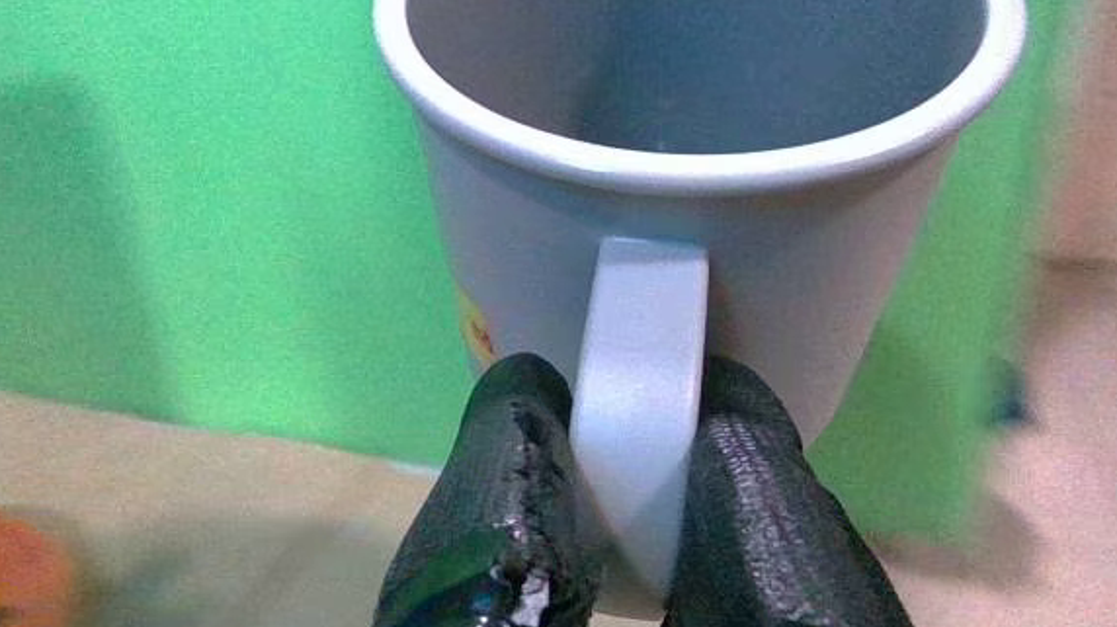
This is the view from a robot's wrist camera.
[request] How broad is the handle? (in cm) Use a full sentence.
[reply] To fit around the handle, the fingers should spread 1.2 centimetres.
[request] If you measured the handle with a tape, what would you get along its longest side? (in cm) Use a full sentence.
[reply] Physically, the handle is about 3.1 centimetres in length.
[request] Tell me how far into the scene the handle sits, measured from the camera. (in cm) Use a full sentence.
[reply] The handle lies at roughly 7.5 centimetres from the camera.
